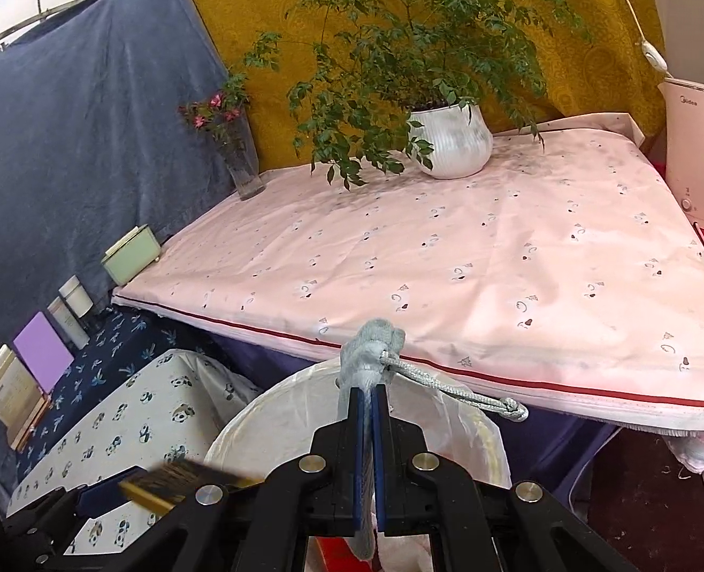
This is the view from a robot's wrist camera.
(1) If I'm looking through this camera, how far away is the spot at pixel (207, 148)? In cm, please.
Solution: 108.9 centimetres
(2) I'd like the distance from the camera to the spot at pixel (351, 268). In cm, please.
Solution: 41.4 centimetres
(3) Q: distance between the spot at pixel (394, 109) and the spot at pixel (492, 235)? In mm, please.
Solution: 374 millimetres
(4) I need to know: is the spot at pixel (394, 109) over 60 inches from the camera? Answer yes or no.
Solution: no
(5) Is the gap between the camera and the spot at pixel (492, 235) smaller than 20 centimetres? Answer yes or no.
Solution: no
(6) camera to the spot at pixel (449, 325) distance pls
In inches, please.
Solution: 10.6 inches
